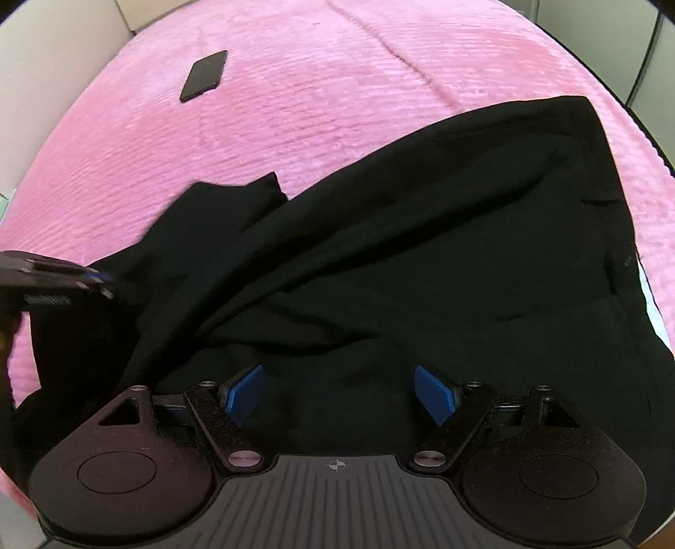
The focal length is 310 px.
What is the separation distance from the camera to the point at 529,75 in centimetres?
30.8

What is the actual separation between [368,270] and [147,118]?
490mm

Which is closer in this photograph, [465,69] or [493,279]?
[493,279]

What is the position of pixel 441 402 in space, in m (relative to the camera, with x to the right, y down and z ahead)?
(0.037, 0.039, 0.099)

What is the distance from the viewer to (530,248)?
8.03 inches

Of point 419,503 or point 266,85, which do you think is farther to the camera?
point 266,85

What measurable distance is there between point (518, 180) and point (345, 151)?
0.164 meters

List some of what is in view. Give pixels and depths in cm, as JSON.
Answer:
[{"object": "bed", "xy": [338, 126], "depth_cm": 30.3}, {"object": "black garment", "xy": [422, 254], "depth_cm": 21.2}]

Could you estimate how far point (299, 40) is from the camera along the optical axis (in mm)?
417

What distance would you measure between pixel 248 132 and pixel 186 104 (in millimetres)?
187

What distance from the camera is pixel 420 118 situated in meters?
0.291

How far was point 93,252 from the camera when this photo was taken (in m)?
0.309

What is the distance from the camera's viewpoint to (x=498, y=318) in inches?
7.59

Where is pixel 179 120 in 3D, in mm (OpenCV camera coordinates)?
(-232, -256, 380)

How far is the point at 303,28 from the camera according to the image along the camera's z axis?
439 mm

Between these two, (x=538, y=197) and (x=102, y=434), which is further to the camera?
(x=538, y=197)

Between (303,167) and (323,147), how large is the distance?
3.2cm

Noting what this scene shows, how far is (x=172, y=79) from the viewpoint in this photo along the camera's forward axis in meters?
0.458
